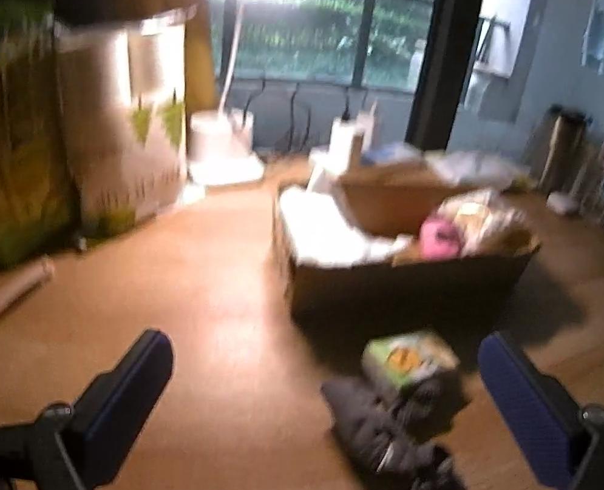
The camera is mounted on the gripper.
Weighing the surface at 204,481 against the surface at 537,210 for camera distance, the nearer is the surface at 204,481.
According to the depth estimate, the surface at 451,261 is 12.1 inches from the camera.
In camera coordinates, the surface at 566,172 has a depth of 22.2 inches.
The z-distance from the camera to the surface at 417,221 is 17.1 inches.
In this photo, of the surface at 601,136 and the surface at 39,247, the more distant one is the surface at 601,136.
